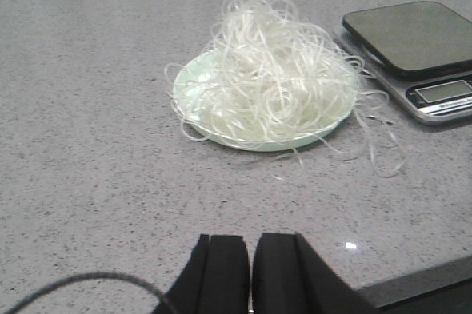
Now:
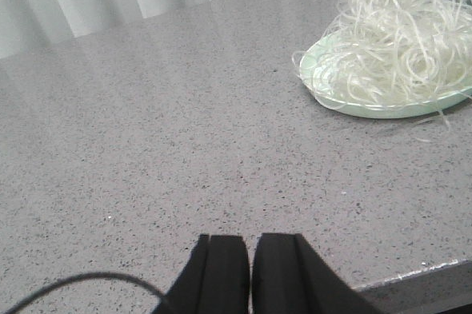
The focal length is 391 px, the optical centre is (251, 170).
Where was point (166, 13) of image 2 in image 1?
out of view
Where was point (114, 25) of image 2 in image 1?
out of view
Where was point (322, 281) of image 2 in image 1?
on the gripper
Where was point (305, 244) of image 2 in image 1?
on the gripper
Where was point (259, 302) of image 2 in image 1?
on the gripper
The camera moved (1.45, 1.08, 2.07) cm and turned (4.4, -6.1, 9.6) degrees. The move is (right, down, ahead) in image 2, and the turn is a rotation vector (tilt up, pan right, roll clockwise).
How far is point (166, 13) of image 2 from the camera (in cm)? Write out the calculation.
Match in image 1: out of view, so can't triangulate
Depth by eye: about 76.1 cm
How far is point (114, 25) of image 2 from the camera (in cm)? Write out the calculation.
Match in image 1: out of view, so can't triangulate
Depth by eye: about 76.6 cm
